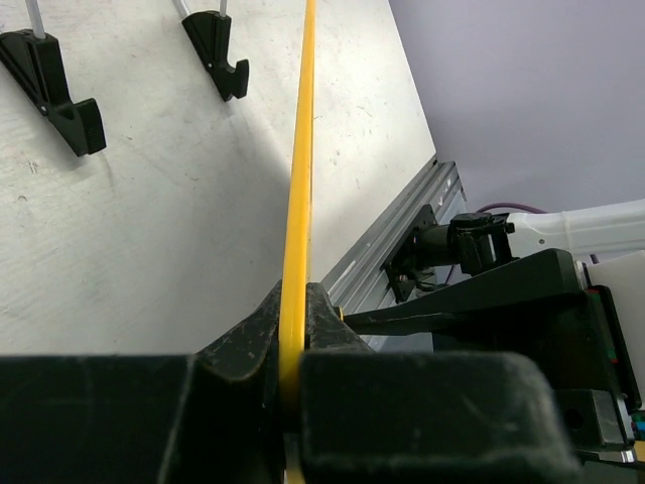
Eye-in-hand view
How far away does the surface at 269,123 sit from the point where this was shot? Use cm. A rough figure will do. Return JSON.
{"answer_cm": 40}
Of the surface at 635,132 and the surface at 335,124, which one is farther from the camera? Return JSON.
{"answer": "surface at 635,132"}
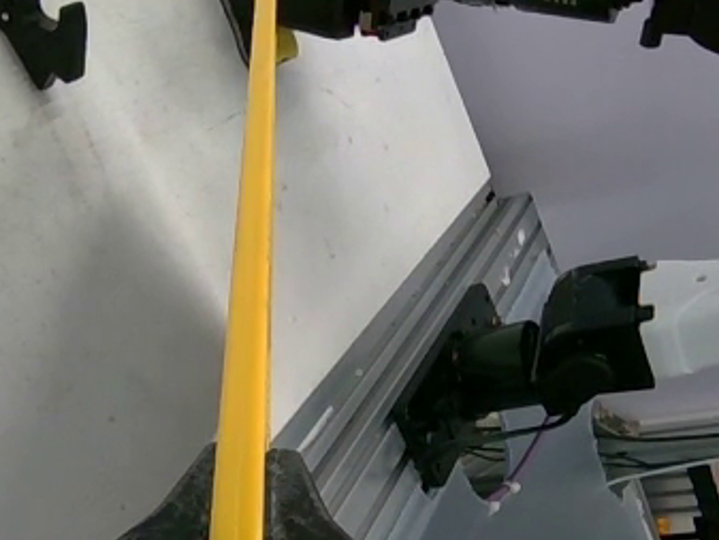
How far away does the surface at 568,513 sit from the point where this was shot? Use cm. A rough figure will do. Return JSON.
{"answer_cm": 79}
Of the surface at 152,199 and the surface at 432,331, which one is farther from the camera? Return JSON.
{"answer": "surface at 432,331"}
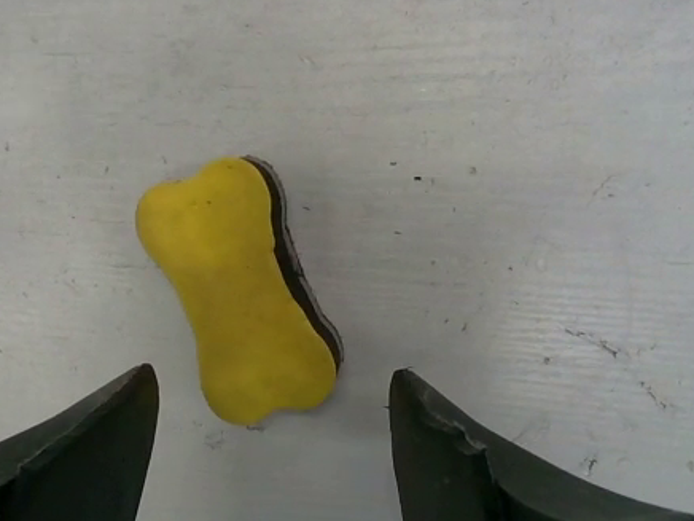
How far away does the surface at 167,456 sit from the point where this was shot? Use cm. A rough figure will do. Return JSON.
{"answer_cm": 20}
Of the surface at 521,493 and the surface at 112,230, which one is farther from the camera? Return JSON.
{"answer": "surface at 112,230"}
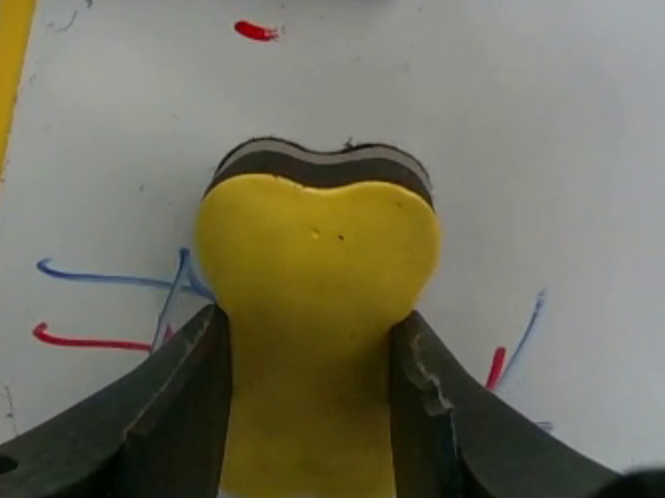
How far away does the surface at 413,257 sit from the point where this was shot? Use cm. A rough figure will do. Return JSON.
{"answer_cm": 13}
